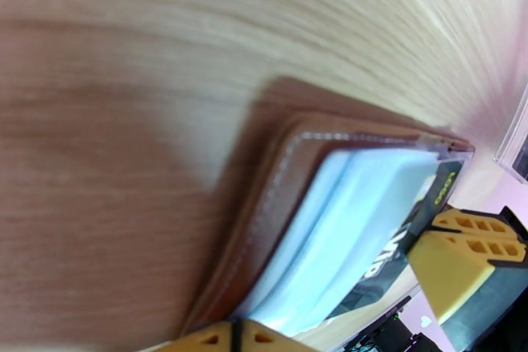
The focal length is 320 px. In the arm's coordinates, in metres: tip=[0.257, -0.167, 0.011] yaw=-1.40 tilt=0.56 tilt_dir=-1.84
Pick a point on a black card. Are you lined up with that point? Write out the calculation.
Black card: at (396, 249)
Going straight down, the gripper lands at: (227, 315)
Gap right in the image ≈ 0.072 m
Gap up in the image ≈ -0.002 m
Image right, in the arm's axes = (cos(yaw), sin(yaw)) = (cos(-1.40), sin(-1.40)) = (0.170, -0.985)
Image up, in the arm's axes = (-sin(yaw), cos(yaw)) = (0.985, 0.170)
Move = gap right × image right + gap up × image up = 0.072 × (0.170, -0.985) + (-0.002) × (0.985, 0.170) = (0.010, -0.071) m
New position = tip + move = (0.257, -0.167) + (0.010, -0.071) = (0.267, -0.238) m
Distance to move = √(0.010² + (-0.071)²) = 0.072 m
Lined up (within 0.02 m)? 0.072 ≥ 0.02, so no
